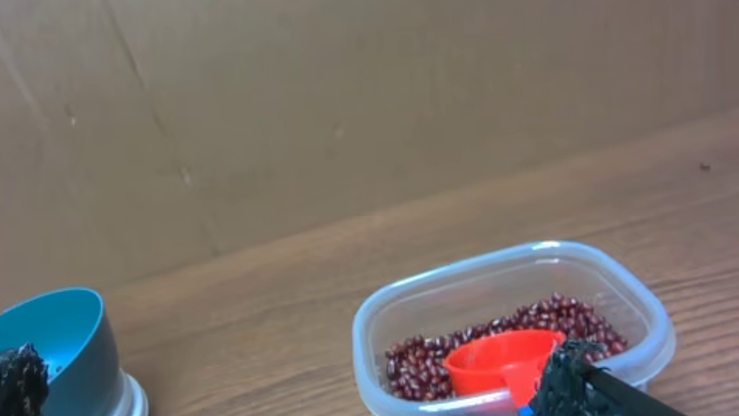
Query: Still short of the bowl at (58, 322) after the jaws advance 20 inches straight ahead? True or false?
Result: false
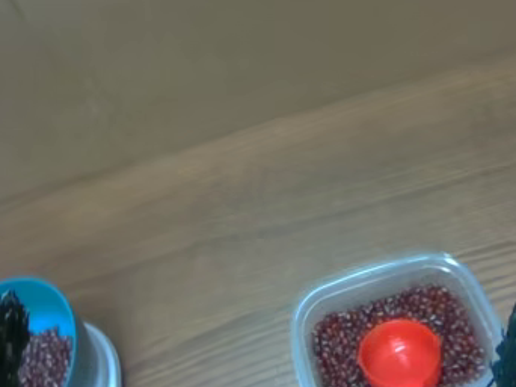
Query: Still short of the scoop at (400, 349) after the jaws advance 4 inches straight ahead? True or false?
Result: true
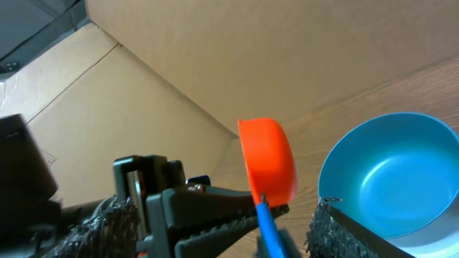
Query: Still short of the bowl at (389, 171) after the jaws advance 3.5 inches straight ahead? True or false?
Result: true
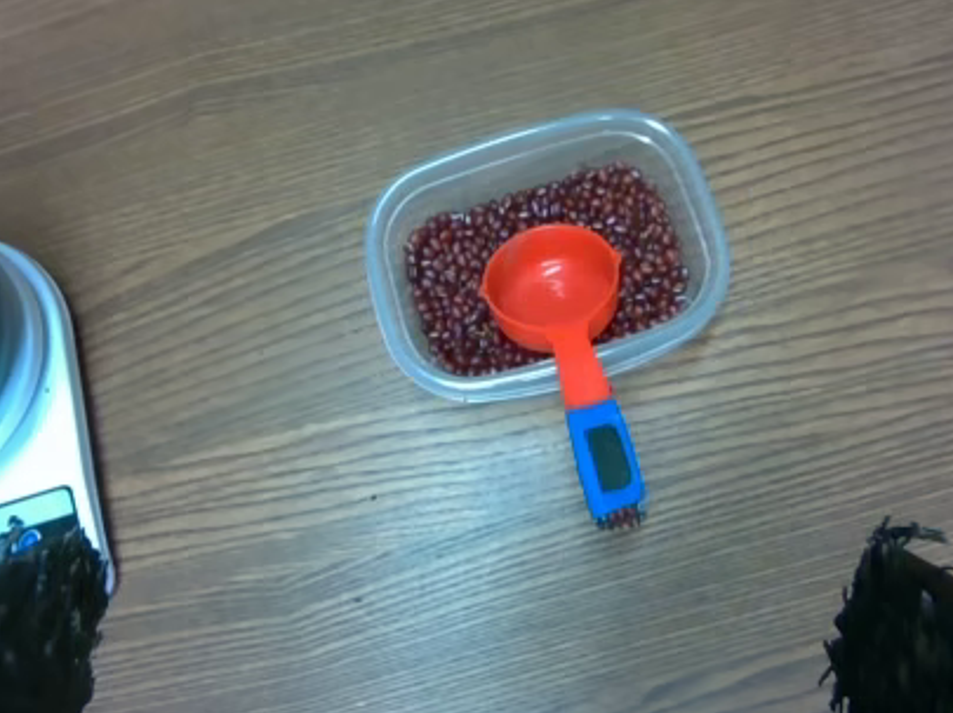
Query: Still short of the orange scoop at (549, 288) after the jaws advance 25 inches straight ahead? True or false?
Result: false
